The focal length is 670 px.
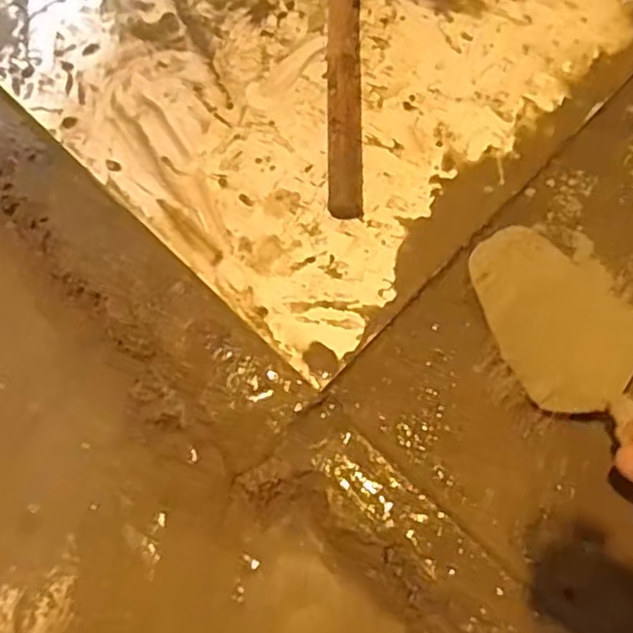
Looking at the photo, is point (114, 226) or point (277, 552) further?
point (114, 226)

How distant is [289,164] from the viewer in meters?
0.594

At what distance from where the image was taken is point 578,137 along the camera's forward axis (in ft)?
1.871

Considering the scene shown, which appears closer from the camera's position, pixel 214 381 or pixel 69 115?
pixel 214 381

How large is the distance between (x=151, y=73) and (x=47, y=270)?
8.08 inches

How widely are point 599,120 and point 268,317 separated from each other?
34.1 centimetres

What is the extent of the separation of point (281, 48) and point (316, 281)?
0.780 ft

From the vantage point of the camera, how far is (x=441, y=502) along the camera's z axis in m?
0.493

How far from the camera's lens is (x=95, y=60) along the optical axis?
2.145ft

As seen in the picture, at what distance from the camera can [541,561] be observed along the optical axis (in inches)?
18.74

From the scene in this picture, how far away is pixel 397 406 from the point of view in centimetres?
52.5

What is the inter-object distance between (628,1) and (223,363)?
0.502m

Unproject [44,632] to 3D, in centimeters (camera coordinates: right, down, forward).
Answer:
(-20.3, 23.8, 53.8)

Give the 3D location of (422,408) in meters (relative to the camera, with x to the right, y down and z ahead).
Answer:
(0.084, 0.071, 0.522)

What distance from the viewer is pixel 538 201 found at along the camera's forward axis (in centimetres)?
56.0

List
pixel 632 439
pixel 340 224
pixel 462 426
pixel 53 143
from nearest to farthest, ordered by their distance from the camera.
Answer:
1. pixel 632 439
2. pixel 462 426
3. pixel 340 224
4. pixel 53 143

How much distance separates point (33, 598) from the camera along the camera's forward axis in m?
0.546

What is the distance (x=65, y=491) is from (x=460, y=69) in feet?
1.633

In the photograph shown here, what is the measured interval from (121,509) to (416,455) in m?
0.238

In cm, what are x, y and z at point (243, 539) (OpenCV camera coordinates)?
(-5.5, 17.5, 54.0)

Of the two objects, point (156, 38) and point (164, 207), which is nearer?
point (164, 207)

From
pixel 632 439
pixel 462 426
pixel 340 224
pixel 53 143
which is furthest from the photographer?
pixel 53 143

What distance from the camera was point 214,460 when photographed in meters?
0.549
